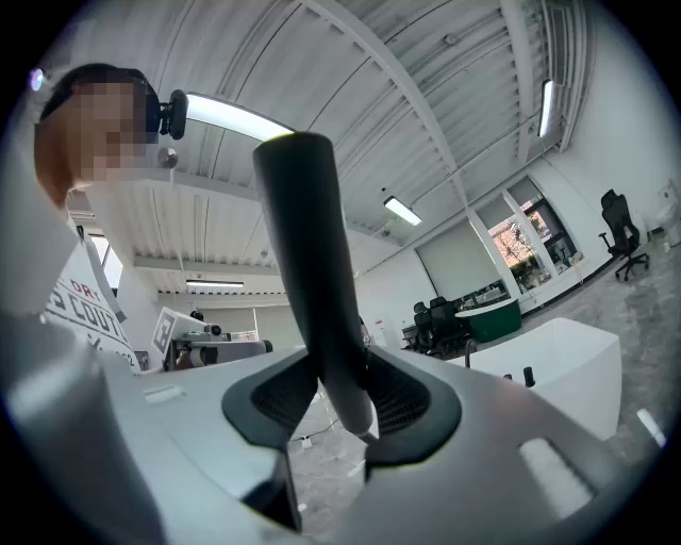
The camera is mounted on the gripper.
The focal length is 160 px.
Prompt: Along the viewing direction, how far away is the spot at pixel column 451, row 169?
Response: I'd say 197 centimetres.

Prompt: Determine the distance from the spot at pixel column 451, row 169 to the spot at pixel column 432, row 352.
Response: I'd say 327 centimetres.

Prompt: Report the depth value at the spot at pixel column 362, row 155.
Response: The spot at pixel column 362, row 155 sits about 167 centimetres away.

